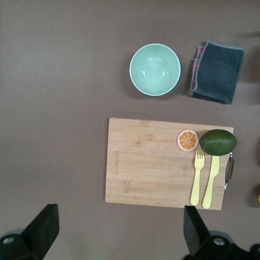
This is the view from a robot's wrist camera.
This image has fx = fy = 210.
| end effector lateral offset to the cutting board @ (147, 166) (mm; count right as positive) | 42 |
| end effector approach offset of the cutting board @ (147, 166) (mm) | 412 |
